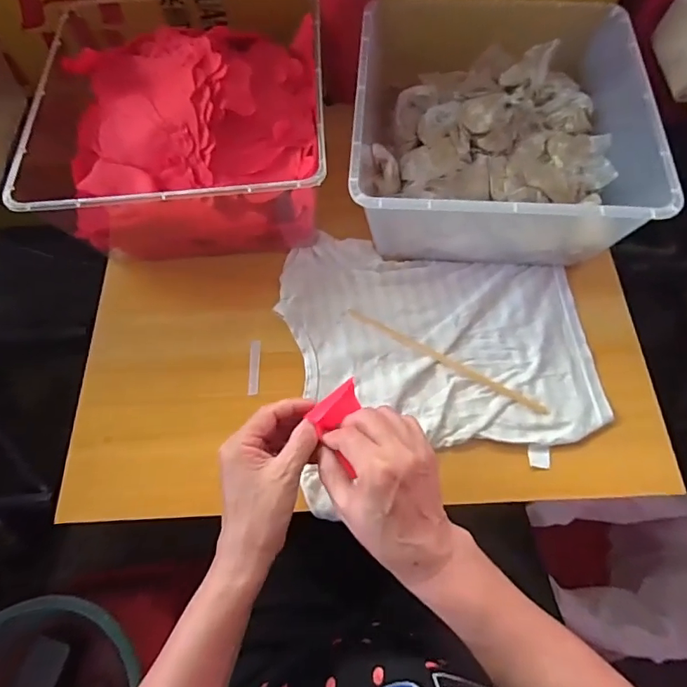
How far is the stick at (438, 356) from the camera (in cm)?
50.5
